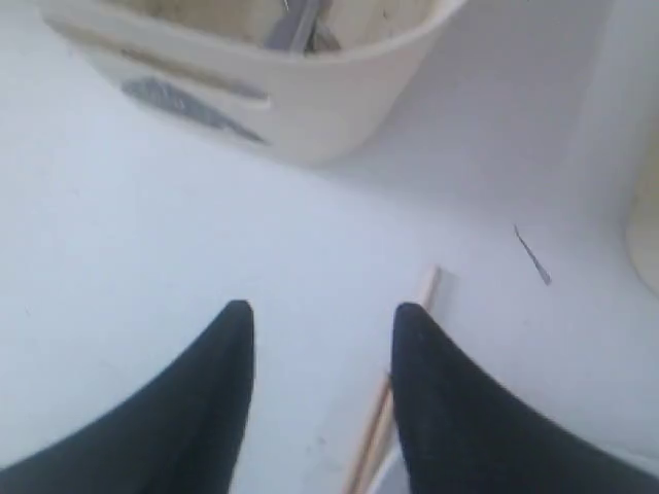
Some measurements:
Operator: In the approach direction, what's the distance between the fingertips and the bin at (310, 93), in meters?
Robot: The bin at (310, 93) is 0.058 m ahead.
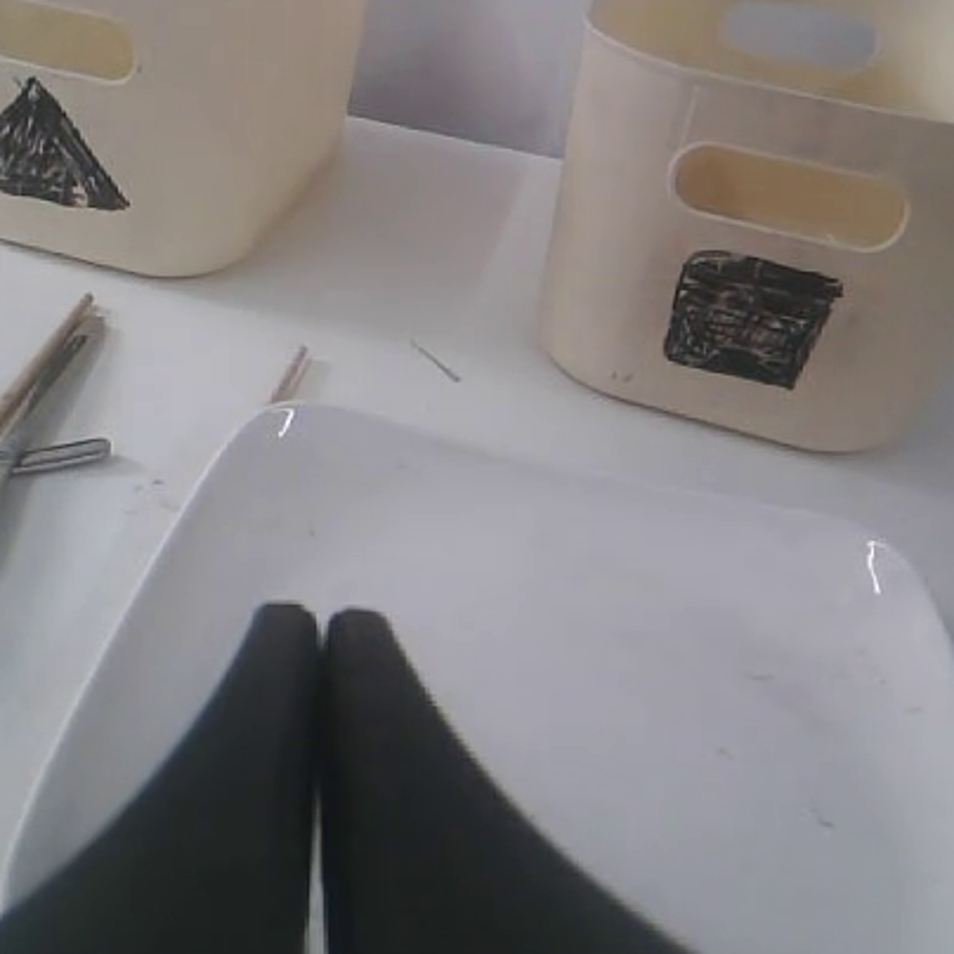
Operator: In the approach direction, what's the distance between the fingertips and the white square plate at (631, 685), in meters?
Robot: The white square plate at (631, 685) is 0.196 m ahead.
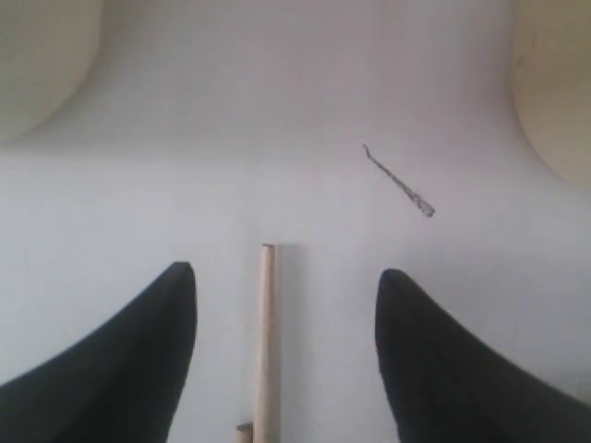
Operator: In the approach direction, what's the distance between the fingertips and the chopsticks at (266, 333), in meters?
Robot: The chopsticks at (266, 333) is 0.040 m ahead.
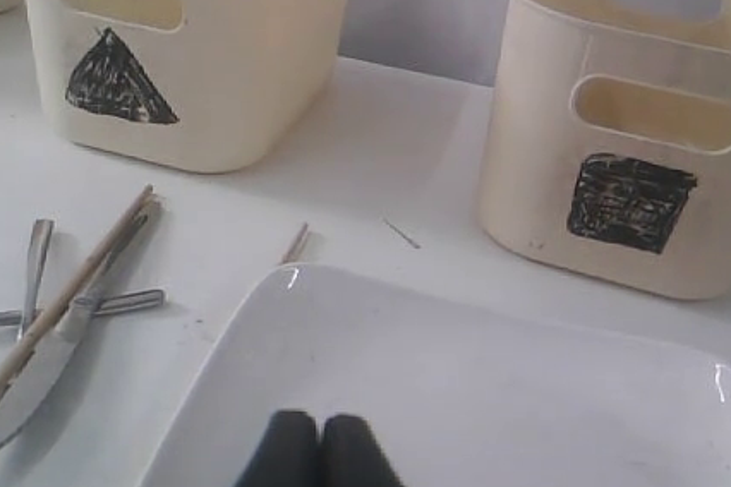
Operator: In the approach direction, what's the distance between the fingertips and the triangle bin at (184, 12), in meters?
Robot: The triangle bin at (184, 12) is 0.391 m ahead.
